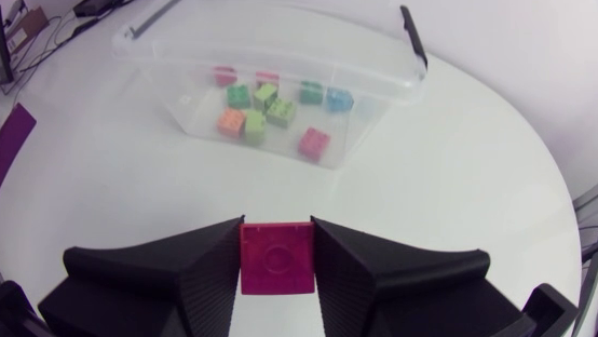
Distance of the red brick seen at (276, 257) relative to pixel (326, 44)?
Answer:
11.8 inches
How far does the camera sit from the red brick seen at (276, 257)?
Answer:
3.7 inches
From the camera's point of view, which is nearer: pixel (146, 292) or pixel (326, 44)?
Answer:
Pixel (146, 292)
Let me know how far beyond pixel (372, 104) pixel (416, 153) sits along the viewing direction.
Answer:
6.0 inches
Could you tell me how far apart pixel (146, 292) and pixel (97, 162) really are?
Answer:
15.0 inches
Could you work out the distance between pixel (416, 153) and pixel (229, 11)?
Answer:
13.3 inches
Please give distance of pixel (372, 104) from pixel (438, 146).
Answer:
9.2 inches
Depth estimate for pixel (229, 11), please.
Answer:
11.1 inches
